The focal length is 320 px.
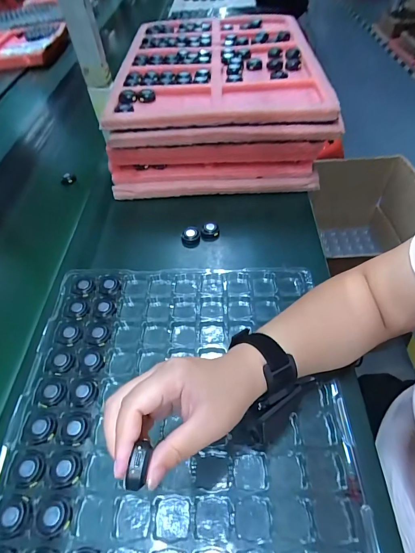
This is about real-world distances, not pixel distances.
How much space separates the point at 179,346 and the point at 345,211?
0.915 meters

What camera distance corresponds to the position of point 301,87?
0.553 meters

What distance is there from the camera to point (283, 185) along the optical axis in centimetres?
57.6

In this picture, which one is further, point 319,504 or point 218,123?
point 218,123

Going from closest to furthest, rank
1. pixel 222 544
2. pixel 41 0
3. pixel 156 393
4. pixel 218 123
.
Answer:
1. pixel 156 393
2. pixel 222 544
3. pixel 218 123
4. pixel 41 0

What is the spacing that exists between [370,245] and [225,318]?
0.967 metres

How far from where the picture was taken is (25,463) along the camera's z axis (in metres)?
0.314

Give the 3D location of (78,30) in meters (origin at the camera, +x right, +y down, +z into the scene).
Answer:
(-0.219, -0.417, 0.537)

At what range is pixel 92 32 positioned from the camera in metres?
0.557

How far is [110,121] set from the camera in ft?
1.681

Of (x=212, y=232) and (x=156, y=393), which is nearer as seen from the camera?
(x=156, y=393)

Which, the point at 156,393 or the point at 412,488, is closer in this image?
the point at 156,393

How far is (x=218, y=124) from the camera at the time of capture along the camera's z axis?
0.505 m

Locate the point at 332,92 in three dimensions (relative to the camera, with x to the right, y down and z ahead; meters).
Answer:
(0.199, -0.294, 0.506)

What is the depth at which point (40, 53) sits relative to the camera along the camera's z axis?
3.624ft

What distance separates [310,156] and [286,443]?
1.464 ft

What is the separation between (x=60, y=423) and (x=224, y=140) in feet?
1.511

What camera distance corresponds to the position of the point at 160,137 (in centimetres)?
51.7

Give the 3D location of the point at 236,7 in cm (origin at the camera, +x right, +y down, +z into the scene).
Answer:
(13.3, -122.7, 144.7)

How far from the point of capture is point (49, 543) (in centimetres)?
27.9

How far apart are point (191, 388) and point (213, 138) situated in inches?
16.39

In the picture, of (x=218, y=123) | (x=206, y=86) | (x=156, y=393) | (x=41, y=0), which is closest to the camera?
(x=156, y=393)

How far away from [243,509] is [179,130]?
1.660 ft
